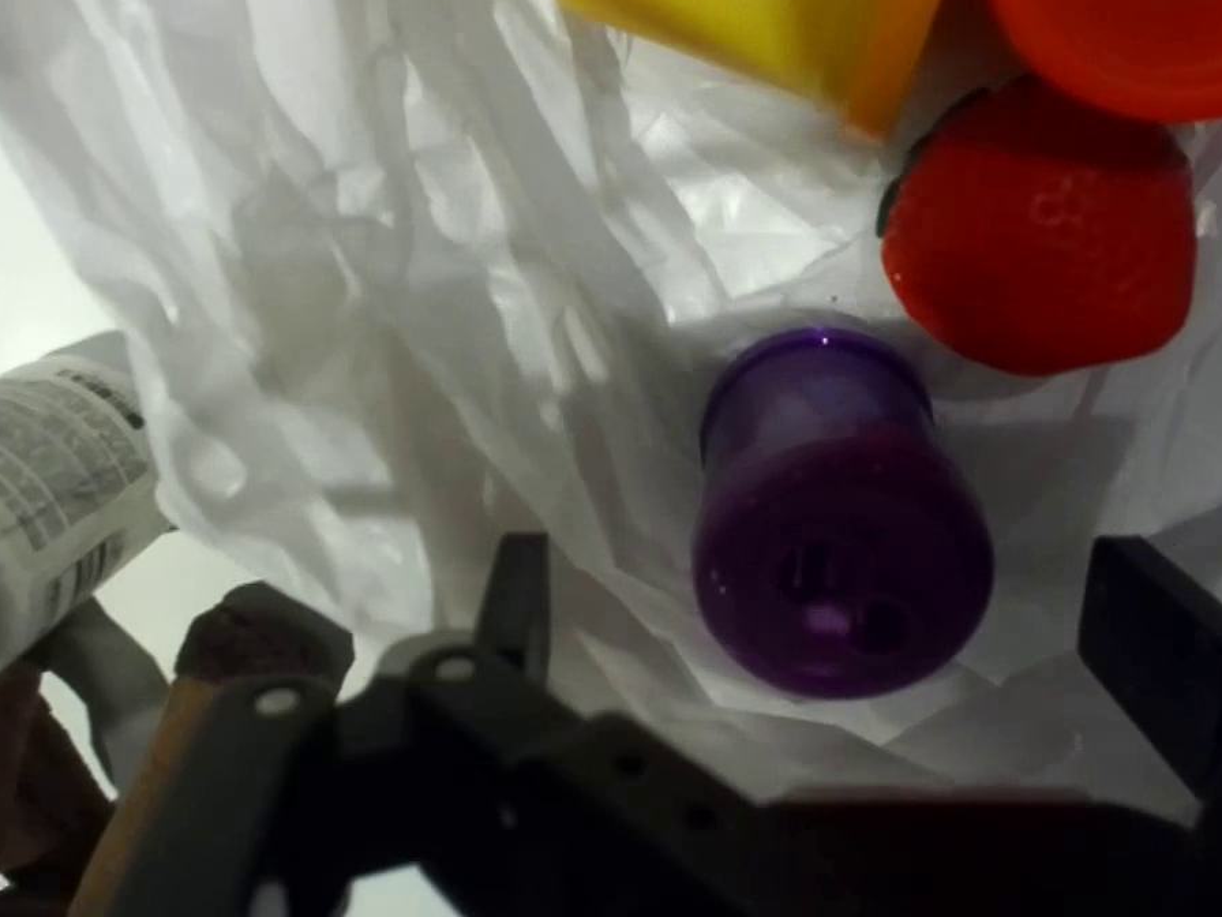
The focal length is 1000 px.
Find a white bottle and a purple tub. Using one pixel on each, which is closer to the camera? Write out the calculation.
White bottle: at (12, 509), depth ≈ 17.3 cm
Purple tub: at (843, 562), depth ≈ 15.1 cm
Compare the depths: 15.1 < 17.3
Closer: purple tub
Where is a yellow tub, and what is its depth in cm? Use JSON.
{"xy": [756, 4], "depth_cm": 13.6}
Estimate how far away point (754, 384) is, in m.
0.180
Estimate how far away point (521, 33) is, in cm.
17.3
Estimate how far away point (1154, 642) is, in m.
0.139
